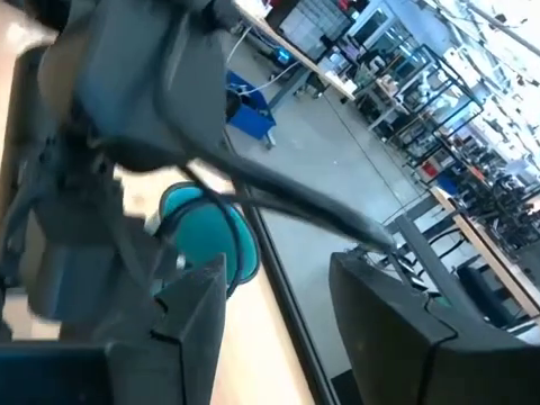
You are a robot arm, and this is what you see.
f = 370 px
> Give an estimate of the distance between pixel 477,281 and pixel 358,39. (in m)
3.78 m
> Depth to pixel 318,304, please. (in m)
2.16 m
> Work out how far pixel 318,111 is from the camera's viewpoint. (in m)
4.89 m
> Verify: pixel 408,44 has smaller depth from the camera than pixel 487,363. Yes or no?
No
